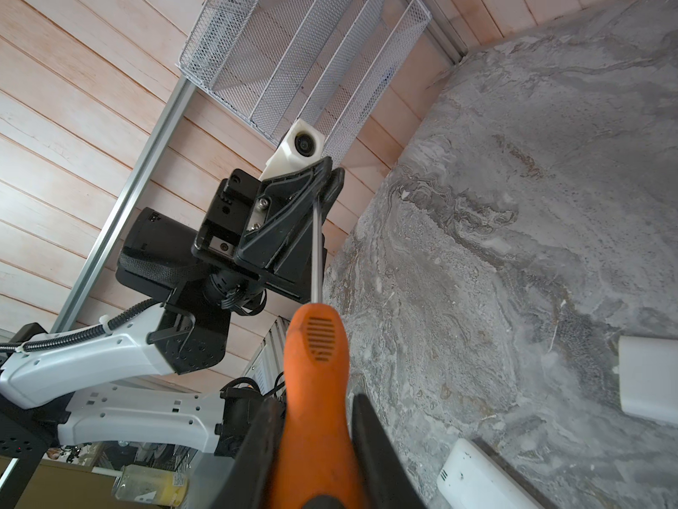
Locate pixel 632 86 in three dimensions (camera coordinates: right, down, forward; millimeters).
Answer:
(315, -171, 338)

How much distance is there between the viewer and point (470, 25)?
0.60m

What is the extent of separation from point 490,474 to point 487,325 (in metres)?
0.13

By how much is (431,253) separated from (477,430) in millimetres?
223

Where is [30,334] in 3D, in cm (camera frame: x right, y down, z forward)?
(-38.0, 9.2, 31.5)

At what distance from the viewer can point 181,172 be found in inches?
22.35

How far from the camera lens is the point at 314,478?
0.06 metres

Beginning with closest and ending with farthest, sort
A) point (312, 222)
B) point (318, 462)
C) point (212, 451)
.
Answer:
point (318, 462) → point (312, 222) → point (212, 451)

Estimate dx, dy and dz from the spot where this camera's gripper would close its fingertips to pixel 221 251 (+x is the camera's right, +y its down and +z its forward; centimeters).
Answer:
(-7.4, -5.1, 10.0)

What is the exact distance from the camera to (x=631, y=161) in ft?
1.00

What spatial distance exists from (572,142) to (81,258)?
2.778 feet

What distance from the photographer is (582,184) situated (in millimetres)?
331

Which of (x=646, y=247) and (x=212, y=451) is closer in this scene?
(x=646, y=247)

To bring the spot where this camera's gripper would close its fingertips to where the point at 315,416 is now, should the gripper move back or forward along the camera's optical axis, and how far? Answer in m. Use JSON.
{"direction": "back", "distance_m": 0.020}

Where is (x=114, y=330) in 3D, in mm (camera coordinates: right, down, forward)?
(-237, 75, 278)

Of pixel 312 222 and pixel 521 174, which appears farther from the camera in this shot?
pixel 521 174

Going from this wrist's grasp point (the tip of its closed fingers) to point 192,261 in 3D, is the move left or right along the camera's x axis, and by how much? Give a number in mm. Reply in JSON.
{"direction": "left", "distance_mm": 121}

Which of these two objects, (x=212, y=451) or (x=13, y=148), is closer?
(x=212, y=451)

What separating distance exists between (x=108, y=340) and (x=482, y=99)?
642 mm

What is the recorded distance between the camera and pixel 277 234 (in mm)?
177

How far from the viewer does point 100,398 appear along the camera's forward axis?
34.7 cm

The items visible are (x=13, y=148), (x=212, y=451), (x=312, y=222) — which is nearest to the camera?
(x=312, y=222)

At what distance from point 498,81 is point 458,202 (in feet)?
0.75

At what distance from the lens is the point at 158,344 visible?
0.26m

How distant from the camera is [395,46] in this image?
51.2 cm

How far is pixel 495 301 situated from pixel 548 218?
105 mm

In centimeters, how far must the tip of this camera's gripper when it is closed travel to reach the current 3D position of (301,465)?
3.0
